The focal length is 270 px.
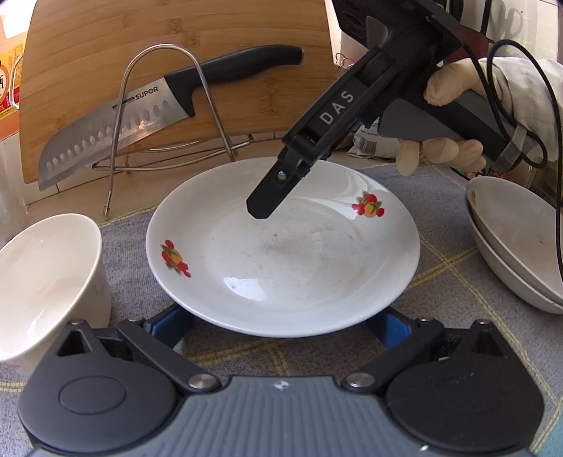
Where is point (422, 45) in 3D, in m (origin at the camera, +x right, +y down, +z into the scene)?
(0.082, -0.109, 0.115)

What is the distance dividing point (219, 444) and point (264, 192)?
0.458 ft

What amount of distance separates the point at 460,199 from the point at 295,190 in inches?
7.78

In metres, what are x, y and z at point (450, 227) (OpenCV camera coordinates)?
(0.160, -0.002, 0.221)

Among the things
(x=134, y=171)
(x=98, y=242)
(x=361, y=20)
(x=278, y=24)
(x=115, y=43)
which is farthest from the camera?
(x=134, y=171)

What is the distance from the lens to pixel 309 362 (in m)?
0.13

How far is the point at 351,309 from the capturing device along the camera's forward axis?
5.16 inches

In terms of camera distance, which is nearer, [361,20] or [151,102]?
[361,20]

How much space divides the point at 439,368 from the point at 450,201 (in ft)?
0.86

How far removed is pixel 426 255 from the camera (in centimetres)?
19.2

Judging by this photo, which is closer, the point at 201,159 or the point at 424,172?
the point at 201,159

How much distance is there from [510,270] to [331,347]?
0.14 metres

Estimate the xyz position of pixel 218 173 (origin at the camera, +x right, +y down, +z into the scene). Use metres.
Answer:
(-0.054, -0.048, 0.223)

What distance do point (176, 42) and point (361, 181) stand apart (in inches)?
8.76

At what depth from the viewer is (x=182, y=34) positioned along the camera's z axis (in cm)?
20.2

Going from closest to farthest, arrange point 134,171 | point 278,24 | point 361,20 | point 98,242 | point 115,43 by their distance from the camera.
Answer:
point 98,242, point 361,20, point 115,43, point 278,24, point 134,171

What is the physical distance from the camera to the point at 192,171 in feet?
0.97

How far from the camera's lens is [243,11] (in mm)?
211

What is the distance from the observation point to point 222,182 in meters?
0.22

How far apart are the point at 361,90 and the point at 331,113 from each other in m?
0.02

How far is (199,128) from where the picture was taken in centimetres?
23.4

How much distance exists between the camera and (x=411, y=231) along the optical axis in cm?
16.0
